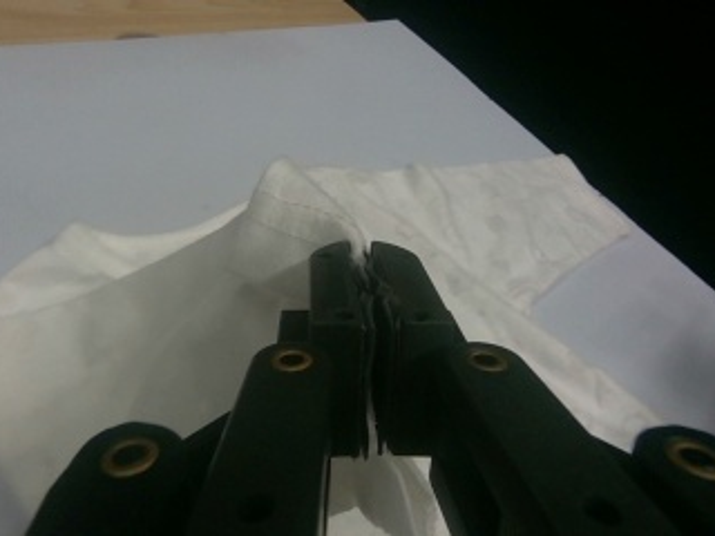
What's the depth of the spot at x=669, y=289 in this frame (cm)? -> Roughly 35.9cm
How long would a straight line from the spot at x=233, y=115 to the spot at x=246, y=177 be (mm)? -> Roughly 55mm
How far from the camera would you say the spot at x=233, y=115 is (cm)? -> Roughly 29.4cm
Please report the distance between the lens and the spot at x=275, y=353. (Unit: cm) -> Roughly 7.1cm
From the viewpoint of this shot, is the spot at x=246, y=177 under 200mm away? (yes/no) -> No
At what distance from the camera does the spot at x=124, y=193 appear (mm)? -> Roughly 226mm
